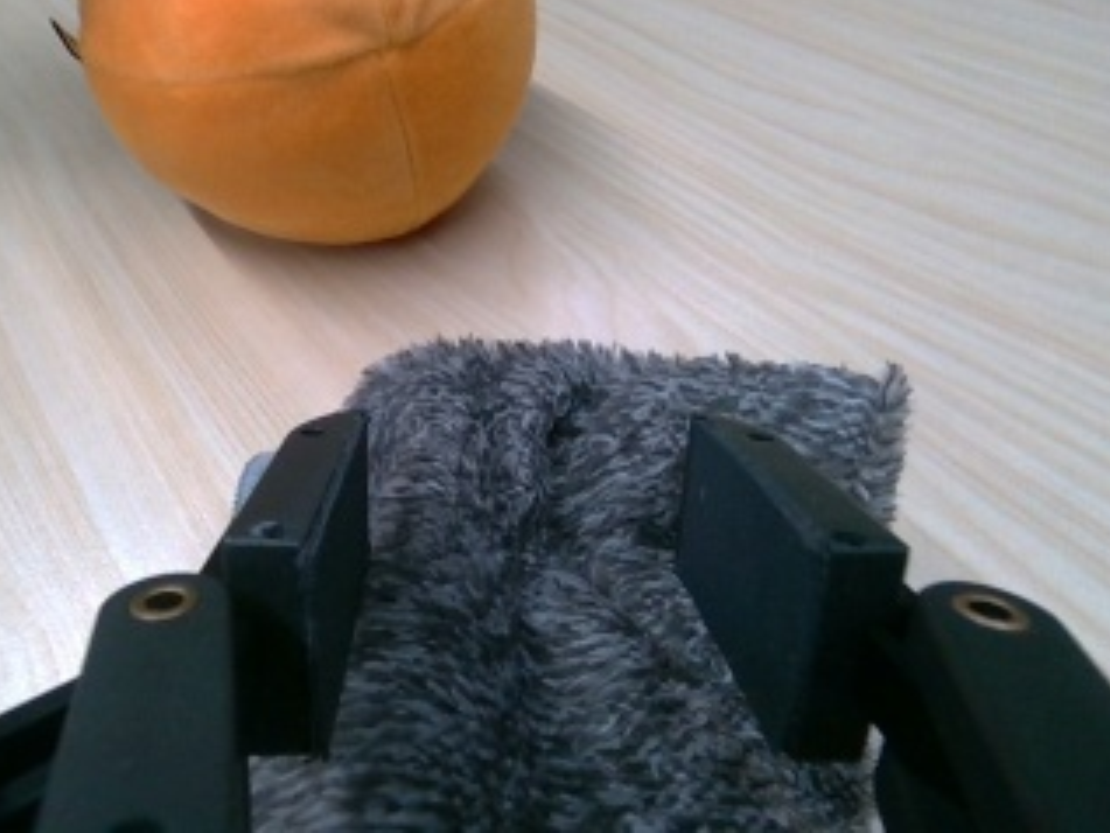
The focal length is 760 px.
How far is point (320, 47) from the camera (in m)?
0.17
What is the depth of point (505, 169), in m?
0.26
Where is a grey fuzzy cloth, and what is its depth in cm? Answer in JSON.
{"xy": [540, 712], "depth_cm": 9.8}
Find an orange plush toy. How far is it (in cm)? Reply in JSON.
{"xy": [313, 106], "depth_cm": 17.8}
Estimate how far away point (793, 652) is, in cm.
7.3
